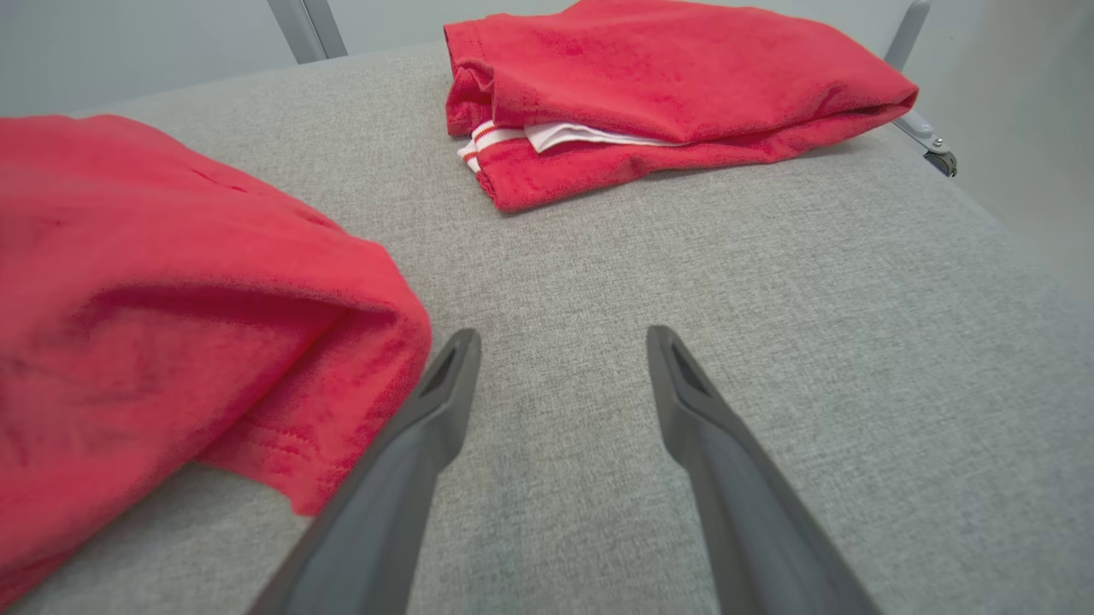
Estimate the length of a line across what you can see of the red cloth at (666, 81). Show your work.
True size ≈ 20.4 cm
Edges: (448, 123), (860, 45)
Apparent size = √((860 - 448)² + (123 - 45)²) = 419 px
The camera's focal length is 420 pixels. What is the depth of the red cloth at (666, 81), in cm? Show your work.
Depth = focal length × true size / apparent size = 420 × 20.4 / 419 = 20.4 cm
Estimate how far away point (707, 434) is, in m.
0.074
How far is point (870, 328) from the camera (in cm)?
14.2
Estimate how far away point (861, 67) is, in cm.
18.8
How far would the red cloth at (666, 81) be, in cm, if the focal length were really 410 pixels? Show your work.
Depth = focal length × true size / apparent size = 410 × 20.4 / 419 = 20.0 cm
